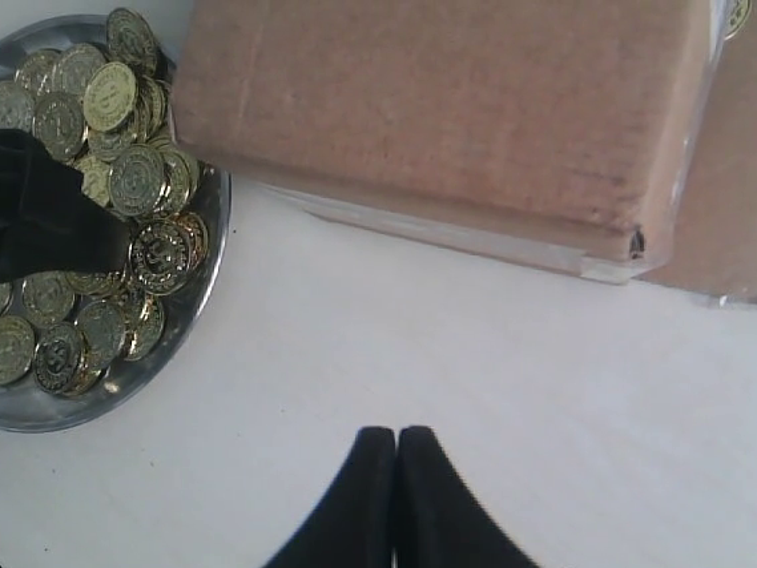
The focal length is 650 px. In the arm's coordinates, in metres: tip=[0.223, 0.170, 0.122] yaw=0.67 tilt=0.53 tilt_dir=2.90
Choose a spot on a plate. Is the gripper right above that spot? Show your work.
Plate: pixel (20, 406)
Going straight down, the gripper lands at: (508, 399)
Offset right in the picture ≈ -0.228 m
Offset up in the picture ≈ -0.013 m
Picture right, in the arm's axes = (cos(yaw), sin(yaw)) = (cos(0.67), sin(0.67)) = (0.784, 0.621)
Picture up, in the arm's axes = (-sin(yaw), cos(yaw)) = (-0.621, 0.784)
Move = offset right × picture right + offset up × picture up = -0.228 × (0.784, 0.621) + (-0.013) × (-0.621, 0.784) = (-0.171, -0.152) m
Goal = tip + move = (0.223, 0.170) + (-0.171, -0.152) = (0.052, 0.018) m
Length of the move = √((-0.171)² + (-0.152)²) = 0.229 m
Lined up (within 0.02 m)? 0.229 ≥ 0.02, so no
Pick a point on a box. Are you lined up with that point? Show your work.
Box: pixel (520, 132)
Going straight down, the gripper lands at: (508, 399)
Offset right in the picture ≈ 0.017 m
Offset up in the picture ≈ 0.072 m
Picture right, in the arm's axes = (cos(yaw), sin(yaw)) = (cos(0.67), sin(0.67)) = (0.784, 0.621)
Picture up, in the arm's axes = (-sin(yaw), cos(yaw)) = (-0.621, 0.784)
Move = offset right × picture right + offset up × picture up = 0.017 × (0.784, 0.621) + 0.072 × (-0.621, 0.784) = (-0.031, 0.067) m
Goal = tip + move = (0.223, 0.170) + (-0.031, 0.067) = (0.192, 0.237) m
Length of the move = √((-0.031)² + 0.067²) = 0.074 m
Lined up (within 0.02 m)? 0.074 ≥ 0.02, so no
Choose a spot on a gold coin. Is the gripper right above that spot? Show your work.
Gold coin: pixel (112, 89)
Going straight down, the gripper lands at: (508, 399)
Offset right in the picture ≈ -0.192 m
Offset up in the picture ≈ 0.139 m
Picture right, in the arm's axes = (cos(yaw), sin(yaw)) = (cos(0.67), sin(0.67)) = (0.784, 0.621)
Picture up, in the arm's axes = (-sin(yaw), cos(yaw)) = (-0.621, 0.784)
Move = offset right × picture right + offset up × picture up = -0.192 × (0.784, 0.621) + 0.139 × (-0.621, 0.784) = (-0.237, -0.010) m
Goal = tip + move = (0.223, 0.170) + (-0.237, -0.010) = (-0.014, 0.160) m
Length of the move = √((-0.237)² + (-0.010)²) = 0.237 m
Lined up (within 0.02 m)? 0.237 ≥ 0.02, so no
